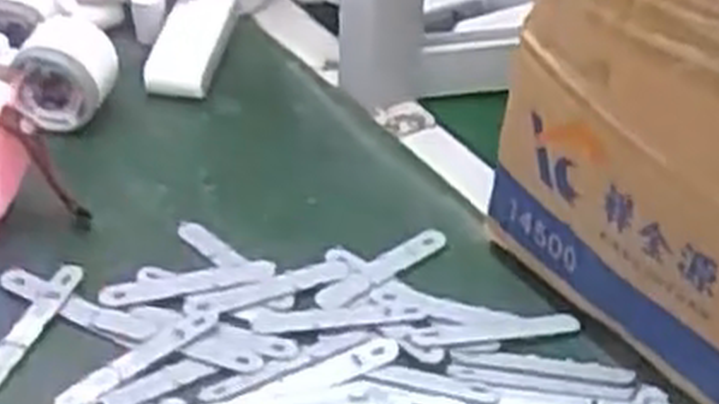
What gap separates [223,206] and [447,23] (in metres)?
0.243

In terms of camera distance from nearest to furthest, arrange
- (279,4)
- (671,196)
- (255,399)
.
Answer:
(671,196) → (255,399) → (279,4)

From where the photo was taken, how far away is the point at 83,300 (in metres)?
0.637

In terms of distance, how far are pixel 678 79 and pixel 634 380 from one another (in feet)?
0.590

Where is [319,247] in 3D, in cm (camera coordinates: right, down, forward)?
(-2.3, 2.6, 67.3)

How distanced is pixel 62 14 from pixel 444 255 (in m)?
0.301

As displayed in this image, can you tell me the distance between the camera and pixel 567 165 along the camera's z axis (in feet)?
1.917

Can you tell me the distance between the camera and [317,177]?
73.1 centimetres

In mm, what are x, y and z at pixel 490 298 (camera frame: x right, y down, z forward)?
(72, 53, 649)

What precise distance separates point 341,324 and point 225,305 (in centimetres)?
6.4

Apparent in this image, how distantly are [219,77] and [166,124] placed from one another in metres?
0.047

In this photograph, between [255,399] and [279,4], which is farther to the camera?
[279,4]

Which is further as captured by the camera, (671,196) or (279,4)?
(279,4)

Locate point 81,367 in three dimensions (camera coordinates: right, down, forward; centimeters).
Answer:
(-14.1, 8.4, 60.2)

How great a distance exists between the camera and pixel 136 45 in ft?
2.754

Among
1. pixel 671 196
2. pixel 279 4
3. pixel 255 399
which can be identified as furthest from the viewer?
pixel 279 4

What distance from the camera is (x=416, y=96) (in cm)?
81.8

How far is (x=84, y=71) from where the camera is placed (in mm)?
750

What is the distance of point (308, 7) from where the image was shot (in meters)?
0.894

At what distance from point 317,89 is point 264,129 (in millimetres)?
55

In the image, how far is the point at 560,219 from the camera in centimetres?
60.9

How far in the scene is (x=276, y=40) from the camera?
855 millimetres
